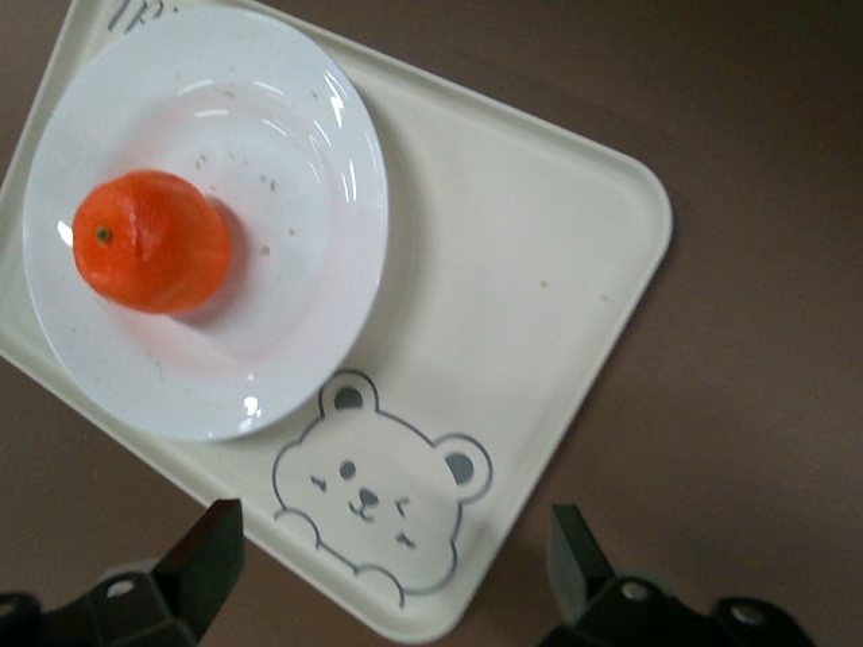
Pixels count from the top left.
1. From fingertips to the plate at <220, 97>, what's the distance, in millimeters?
About 257 mm
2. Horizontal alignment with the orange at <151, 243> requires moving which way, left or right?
Left
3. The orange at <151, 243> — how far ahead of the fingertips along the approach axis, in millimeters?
About 98 mm
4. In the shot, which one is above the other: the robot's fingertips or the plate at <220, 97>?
The plate at <220, 97>
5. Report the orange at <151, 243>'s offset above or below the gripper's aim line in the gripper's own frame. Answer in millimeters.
Up by 89 mm
